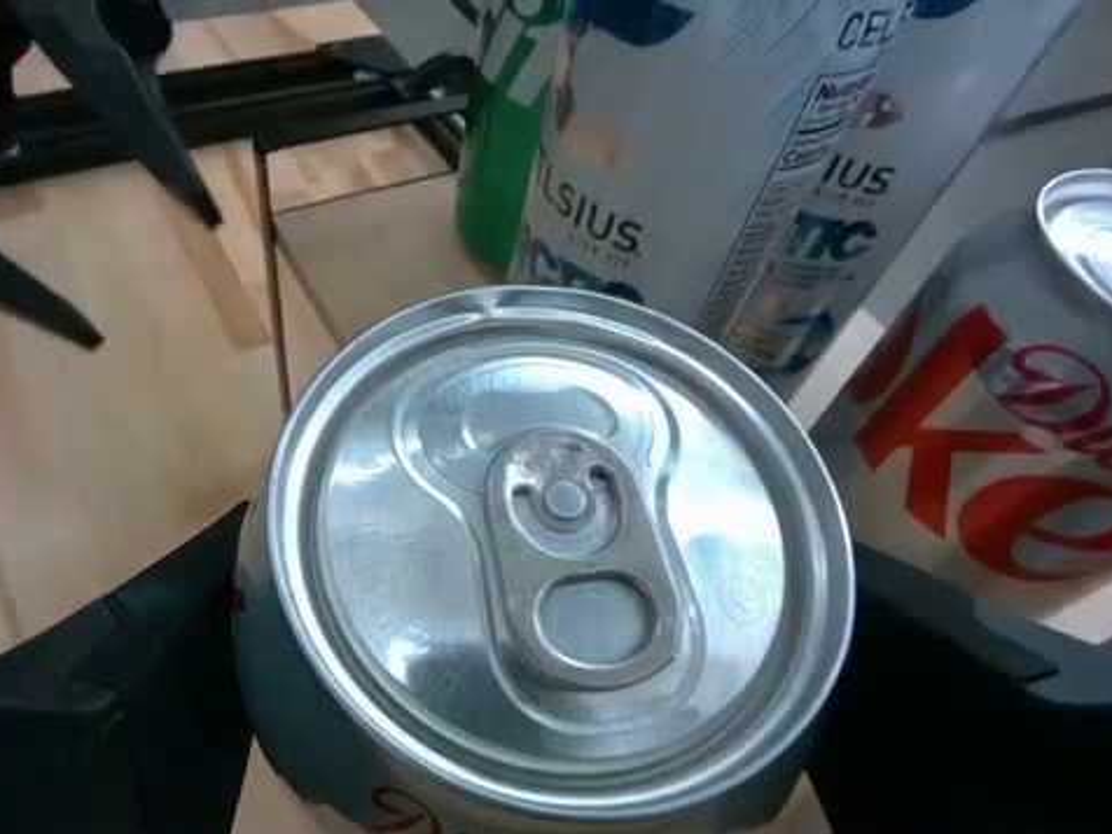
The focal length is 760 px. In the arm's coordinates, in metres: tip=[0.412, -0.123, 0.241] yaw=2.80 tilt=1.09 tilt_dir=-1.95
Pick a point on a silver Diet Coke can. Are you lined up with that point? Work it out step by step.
Silver Diet Coke can: pixel (540, 550)
Where the gripper would land, going straight down: (533, 542)
Gap right in the image ≈ -0.006 m
Gap up in the image ≈ -0.024 m
Image right, in the arm's axes = (cos(yaw), sin(yaw)) = (cos(2.80), sin(2.80)) = (-0.942, 0.335)
Image up, in the arm's axes = (-sin(yaw), cos(yaw)) = (-0.335, -0.942)
Move = gap right × image right + gap up × image up = -0.006 × (-0.942, 0.335) + (-0.024) × (-0.335, -0.942) = (0.014, 0.021) m
Goal = tip + move = (0.412, -0.123) + (0.014, 0.021) = (0.426, -0.102) m
Distance to move = √(0.014² + 0.021²) = 0.025 m
Lined up (within 0.02 m)? 0.025 ≥ 0.02, so no
